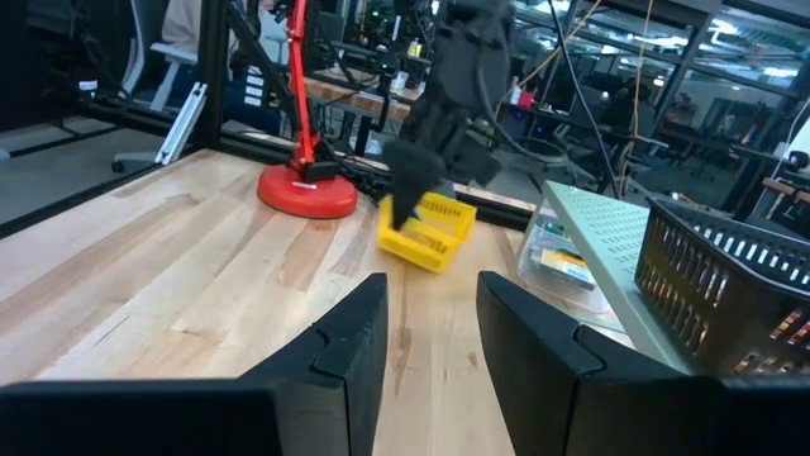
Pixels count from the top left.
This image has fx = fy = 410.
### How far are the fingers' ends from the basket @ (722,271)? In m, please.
~0.139 m

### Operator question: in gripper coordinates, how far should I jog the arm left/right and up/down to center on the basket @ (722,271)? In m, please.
0.124 m right and 0.023 m down

